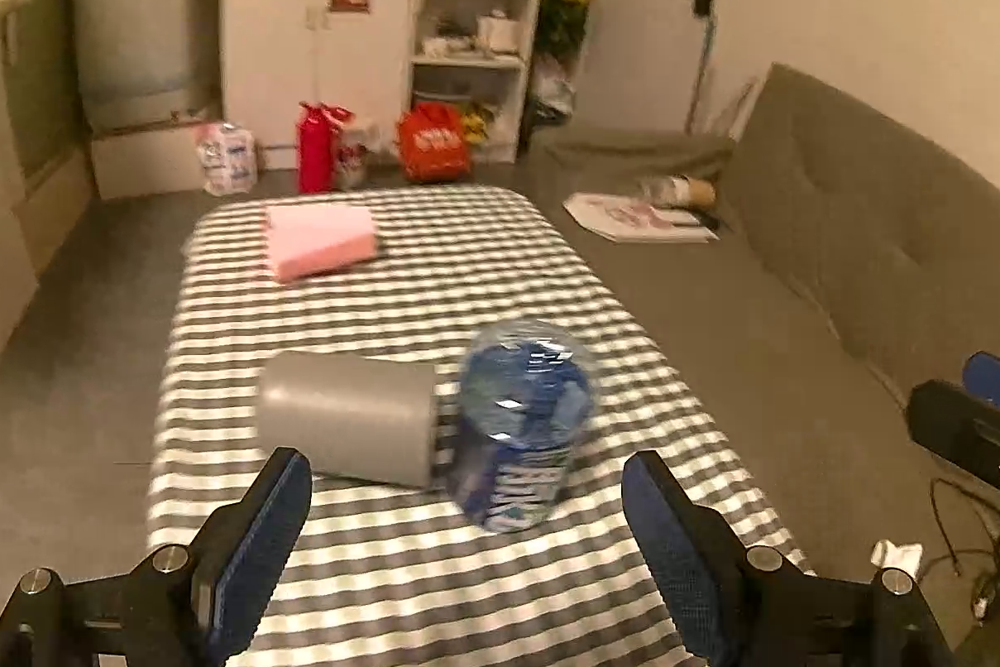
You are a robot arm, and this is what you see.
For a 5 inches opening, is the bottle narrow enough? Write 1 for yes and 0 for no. 1
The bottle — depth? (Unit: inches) 8.8 inches
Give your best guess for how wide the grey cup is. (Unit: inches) 2.8 inches
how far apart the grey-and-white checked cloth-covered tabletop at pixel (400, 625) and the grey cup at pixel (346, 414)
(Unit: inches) 4.5 inches
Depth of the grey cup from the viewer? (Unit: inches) 10.1 inches
